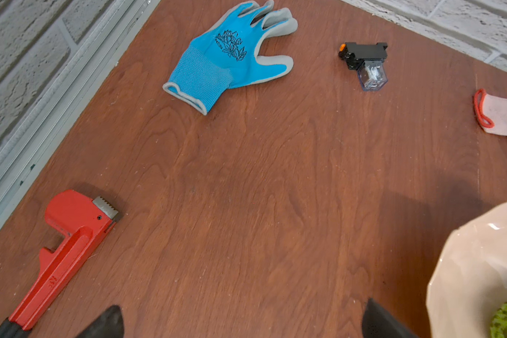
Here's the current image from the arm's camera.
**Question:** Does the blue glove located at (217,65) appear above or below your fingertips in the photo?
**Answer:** Above.

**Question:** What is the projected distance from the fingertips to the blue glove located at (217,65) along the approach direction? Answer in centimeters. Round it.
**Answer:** Roughly 29 cm.

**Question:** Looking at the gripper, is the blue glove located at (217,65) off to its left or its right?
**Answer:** Left.

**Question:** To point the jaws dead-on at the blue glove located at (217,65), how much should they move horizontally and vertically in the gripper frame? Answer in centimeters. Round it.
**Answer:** Left: 4 cm; up: 6 cm.

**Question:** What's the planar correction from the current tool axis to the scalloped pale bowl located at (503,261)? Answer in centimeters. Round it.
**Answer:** Right: 31 cm; down: 13 cm.

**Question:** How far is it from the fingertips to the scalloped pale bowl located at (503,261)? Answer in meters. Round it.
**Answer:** Roughly 0.37 m.

